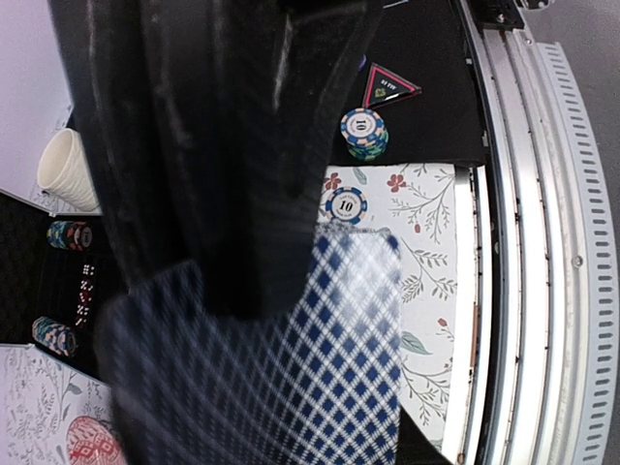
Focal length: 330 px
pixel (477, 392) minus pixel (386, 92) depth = -3.2 inches
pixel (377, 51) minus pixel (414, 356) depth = 3.7 inches
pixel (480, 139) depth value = 11.2 inches
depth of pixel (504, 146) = 11.3 inches
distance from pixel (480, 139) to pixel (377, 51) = 6.5 inches
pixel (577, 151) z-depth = 10.3 inches
